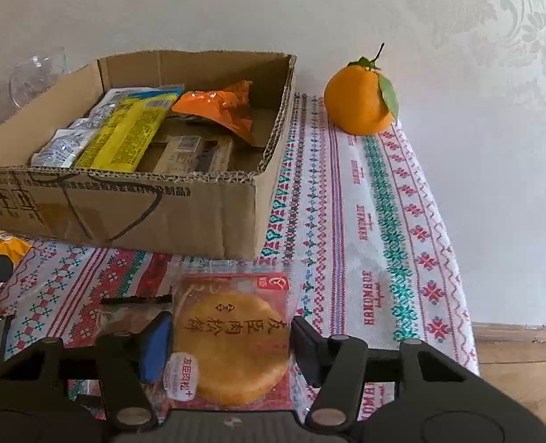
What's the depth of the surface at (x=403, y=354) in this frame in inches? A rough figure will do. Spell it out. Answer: Three inches.
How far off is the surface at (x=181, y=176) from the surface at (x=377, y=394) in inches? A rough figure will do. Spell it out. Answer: Six inches.
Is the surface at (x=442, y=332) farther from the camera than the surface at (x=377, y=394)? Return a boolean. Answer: True
